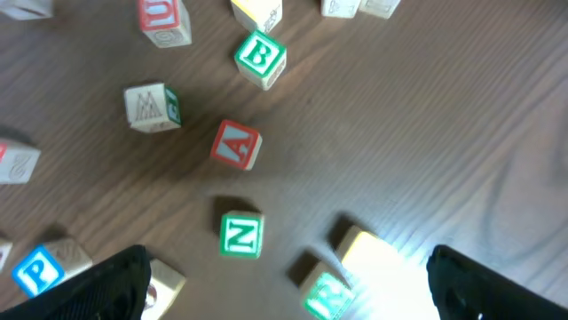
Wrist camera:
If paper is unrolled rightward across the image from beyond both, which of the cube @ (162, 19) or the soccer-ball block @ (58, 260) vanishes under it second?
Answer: the cube
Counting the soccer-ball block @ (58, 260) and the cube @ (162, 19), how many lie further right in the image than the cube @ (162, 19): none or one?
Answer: none
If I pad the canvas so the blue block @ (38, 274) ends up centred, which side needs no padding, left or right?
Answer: right
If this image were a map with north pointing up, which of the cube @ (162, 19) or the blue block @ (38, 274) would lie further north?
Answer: the cube
